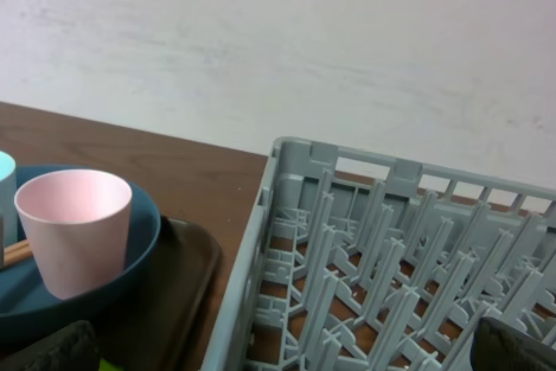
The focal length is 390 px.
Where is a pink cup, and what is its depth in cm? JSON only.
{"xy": [72, 203], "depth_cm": 30.3}
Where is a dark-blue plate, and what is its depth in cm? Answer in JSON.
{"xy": [12, 319], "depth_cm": 22.4}
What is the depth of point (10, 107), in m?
0.600
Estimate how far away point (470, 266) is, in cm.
28.3
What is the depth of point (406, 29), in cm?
50.3
